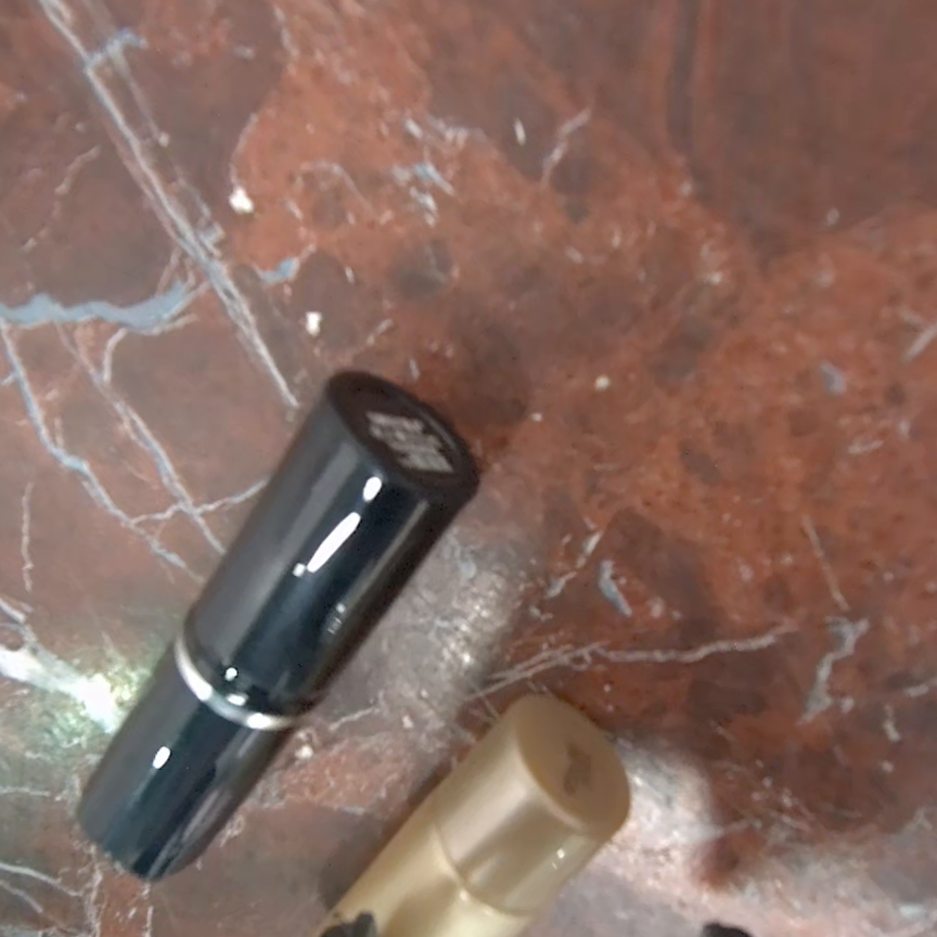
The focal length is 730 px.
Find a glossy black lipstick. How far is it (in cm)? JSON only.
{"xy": [280, 628], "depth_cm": 8.3}
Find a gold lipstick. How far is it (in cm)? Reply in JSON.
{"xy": [504, 842], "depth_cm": 9.3}
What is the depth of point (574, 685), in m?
0.099
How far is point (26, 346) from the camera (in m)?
0.104
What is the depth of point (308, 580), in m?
0.080
